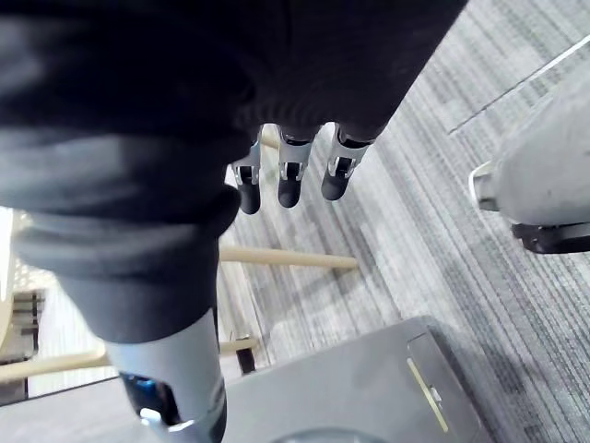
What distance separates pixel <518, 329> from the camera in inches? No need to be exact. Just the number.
16
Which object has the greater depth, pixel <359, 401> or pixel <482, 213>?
pixel <482, 213>
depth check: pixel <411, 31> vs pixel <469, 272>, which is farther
pixel <469, 272>
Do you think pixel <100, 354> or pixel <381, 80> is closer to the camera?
pixel <381, 80>
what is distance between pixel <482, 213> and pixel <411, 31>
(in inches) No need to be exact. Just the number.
19
